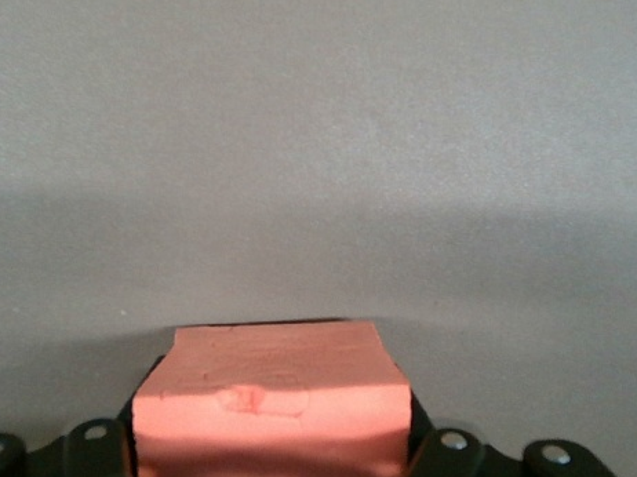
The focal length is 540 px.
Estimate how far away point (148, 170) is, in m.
0.16
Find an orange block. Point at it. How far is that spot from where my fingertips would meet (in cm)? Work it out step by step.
Where the fingertips would meet: at (279, 405), depth ≈ 16.4 cm
Orange block: at (273, 425), depth ≈ 11.7 cm
Ahead = object depth - fingertip depth = 11.7 - 16.4 = -4.7 cm
Right of the fingertips ≈ 0.2 cm
Down from the fingertips ≈ -1.4 cm
Distance = √(ahead² + right² + down²) = √((-4.7)² + 0.2² + (-1.4)²) = 4.9 cm
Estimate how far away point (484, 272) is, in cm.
18.3
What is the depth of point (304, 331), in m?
0.16
